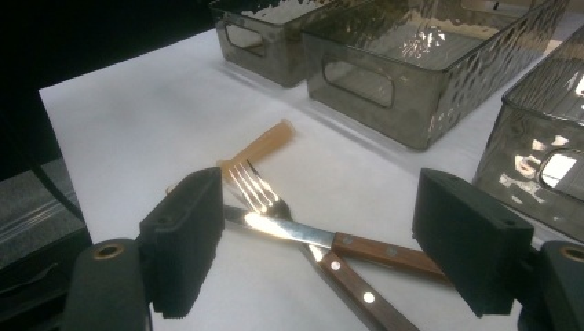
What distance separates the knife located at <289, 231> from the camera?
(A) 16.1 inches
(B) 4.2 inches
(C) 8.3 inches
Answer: C
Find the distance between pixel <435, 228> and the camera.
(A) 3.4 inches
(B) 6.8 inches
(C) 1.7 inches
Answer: A
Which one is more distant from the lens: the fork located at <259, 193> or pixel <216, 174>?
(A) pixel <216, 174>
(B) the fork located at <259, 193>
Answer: B
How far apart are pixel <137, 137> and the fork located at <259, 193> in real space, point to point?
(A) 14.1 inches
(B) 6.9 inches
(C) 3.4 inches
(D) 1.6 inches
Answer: B
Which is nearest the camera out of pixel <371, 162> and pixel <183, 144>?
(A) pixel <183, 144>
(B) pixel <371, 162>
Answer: B
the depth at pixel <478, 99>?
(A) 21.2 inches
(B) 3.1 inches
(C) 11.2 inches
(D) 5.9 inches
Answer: C
